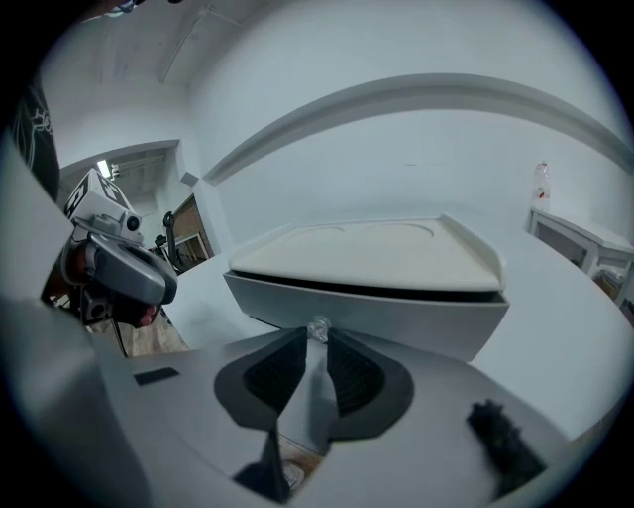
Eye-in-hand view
Operator: Estimate how far from the lens the surface at (333, 159) is. Tell me briefly.
Robot: 93.3 cm.
Operator: How far off is the surface at (354, 308) from whoever took this picture? Tell me briefly.
Robot: About 9.8 cm from the camera.
Operator: Check which of the surface at (241, 227) and the surface at (260, 261) is farther from the camera. Tell me briefly.
Robot: the surface at (241, 227)
Operator: Distance of the surface at (344, 184) from the lens? Tell me briefly.
Robot: I'd say 97.5 cm.
Operator: Please estimate how far the surface at (241, 227) lies from the surface at (367, 303). Tell me briefly.
Robot: Around 197.5 cm, point to point.
Operator: What's the depth to the surface at (367, 303)? Tell me briefly.
Robot: That's 9.4 cm.
Operator: How far does the surface at (194, 162) lie from the point of view of this shot? Tell me briefly.
Robot: Roughly 143.0 cm.
Operator: For the log: distance between the surface at (194, 162) and the surface at (333, 159)? Tell me briefly.
Robot: Best guess: 184.8 cm.
